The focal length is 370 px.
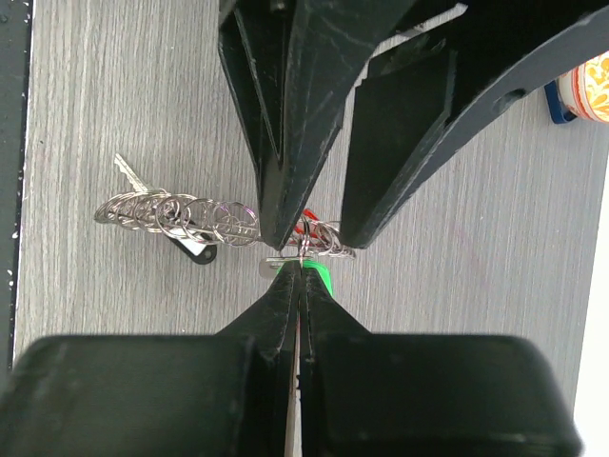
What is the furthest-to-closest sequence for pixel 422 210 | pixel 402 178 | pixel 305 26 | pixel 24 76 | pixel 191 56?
pixel 422 210 > pixel 191 56 > pixel 24 76 > pixel 402 178 > pixel 305 26

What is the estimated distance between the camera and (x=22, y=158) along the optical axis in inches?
9.15

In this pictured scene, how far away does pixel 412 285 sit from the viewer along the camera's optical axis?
1.286 ft

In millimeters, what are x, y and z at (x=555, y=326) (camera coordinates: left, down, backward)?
(-353, 139, -522)

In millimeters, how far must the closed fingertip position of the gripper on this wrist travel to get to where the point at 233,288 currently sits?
167

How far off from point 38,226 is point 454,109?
0.26 meters

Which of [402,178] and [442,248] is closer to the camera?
[402,178]

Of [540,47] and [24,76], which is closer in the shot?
[540,47]

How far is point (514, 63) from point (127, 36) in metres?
0.26

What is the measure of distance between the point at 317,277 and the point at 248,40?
7.6 centimetres

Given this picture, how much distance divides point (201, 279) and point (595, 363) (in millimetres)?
624

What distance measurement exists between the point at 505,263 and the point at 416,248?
0.495ft

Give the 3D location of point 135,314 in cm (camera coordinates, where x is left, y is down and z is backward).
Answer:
(12.5, 6.3, -27.1)

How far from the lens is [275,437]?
0.07m

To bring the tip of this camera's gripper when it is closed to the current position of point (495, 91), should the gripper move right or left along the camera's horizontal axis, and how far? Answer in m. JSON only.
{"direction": "right", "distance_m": 0.051}

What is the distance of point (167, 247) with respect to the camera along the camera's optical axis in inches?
10.92

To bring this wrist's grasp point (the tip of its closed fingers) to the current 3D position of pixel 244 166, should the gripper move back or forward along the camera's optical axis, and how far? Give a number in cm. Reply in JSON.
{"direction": "forward", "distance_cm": 14.8}

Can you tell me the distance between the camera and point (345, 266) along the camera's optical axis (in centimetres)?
35.1

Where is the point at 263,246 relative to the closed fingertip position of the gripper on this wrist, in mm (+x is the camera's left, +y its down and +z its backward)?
(33, -3, -163)

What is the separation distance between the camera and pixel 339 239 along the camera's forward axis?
0.16 metres

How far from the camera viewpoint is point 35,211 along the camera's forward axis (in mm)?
238

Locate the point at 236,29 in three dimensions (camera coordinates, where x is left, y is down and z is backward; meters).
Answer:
(0.022, -0.064, -0.119)

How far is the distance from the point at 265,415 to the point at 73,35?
0.909ft

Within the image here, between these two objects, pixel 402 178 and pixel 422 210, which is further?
pixel 422 210

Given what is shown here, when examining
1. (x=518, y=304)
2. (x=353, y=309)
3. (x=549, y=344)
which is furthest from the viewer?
(x=549, y=344)

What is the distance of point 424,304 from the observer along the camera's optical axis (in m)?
0.40

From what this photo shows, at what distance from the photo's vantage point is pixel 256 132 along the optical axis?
0.14 metres
